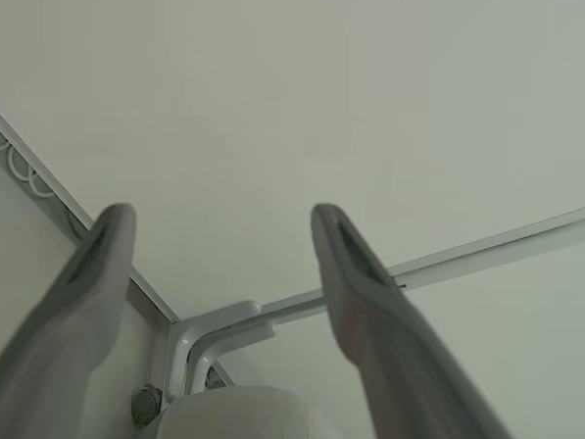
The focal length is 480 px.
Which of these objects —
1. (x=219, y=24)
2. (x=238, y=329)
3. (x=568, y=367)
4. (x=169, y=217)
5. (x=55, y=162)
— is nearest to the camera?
(x=219, y=24)

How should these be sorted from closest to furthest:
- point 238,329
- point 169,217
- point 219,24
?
point 219,24, point 169,217, point 238,329

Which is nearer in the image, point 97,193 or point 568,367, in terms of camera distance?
point 97,193

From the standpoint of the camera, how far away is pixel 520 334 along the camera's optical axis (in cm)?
101.4

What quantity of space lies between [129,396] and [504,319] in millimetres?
714

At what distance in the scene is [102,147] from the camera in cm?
68.0

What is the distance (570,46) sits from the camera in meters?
0.632

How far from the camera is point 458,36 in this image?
0.612 m

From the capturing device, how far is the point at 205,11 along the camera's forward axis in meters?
0.566

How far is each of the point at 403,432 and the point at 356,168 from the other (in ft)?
2.232

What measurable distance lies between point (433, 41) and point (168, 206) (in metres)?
0.453

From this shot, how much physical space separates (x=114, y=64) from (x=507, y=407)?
112.6 cm

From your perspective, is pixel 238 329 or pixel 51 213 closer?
pixel 51 213

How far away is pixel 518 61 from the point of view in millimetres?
639

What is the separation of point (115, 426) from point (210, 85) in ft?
1.874

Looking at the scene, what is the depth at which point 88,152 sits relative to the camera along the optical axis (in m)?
0.683

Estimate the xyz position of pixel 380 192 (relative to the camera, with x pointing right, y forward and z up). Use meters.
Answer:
(0.135, 0.766, 0.043)

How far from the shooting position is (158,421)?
72.3 centimetres

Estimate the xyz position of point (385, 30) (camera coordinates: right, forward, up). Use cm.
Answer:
(11.6, 60.1, 23.6)

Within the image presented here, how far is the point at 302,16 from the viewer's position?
1.905 ft

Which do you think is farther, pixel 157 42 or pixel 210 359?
pixel 210 359

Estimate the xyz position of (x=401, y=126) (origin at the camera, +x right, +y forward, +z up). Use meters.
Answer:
(0.152, 0.693, 0.132)

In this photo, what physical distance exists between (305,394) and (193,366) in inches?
11.49
